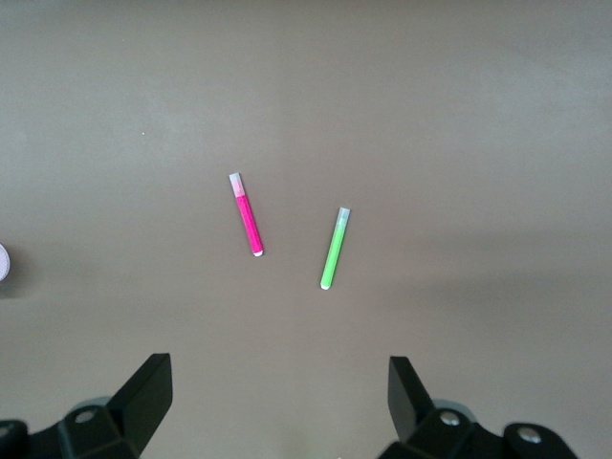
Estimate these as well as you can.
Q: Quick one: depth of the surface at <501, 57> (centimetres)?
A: 52.1
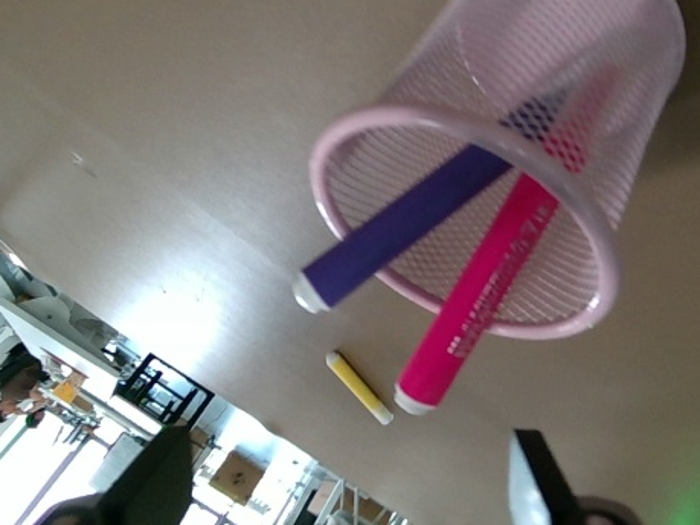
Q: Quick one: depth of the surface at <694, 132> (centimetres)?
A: 20.0
